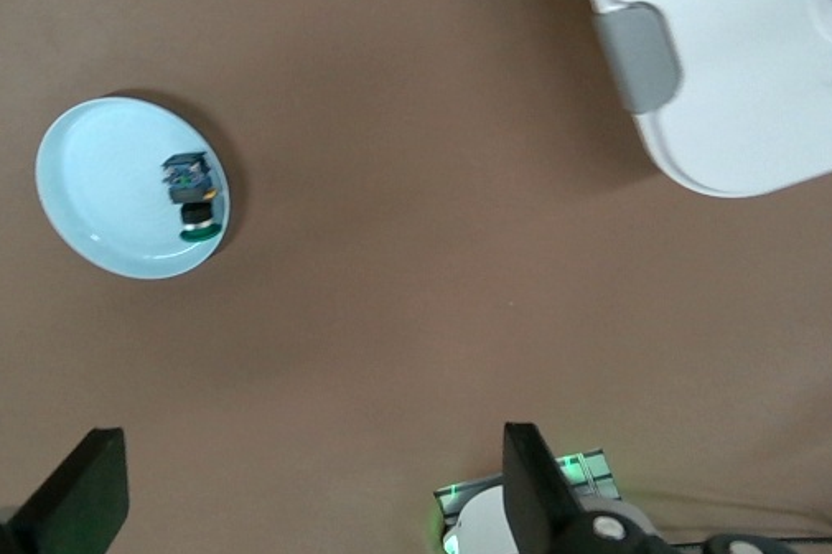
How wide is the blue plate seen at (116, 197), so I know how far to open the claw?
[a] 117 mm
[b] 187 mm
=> [b] 187 mm
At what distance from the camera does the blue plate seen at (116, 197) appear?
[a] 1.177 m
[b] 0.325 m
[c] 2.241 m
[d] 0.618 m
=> [d] 0.618 m
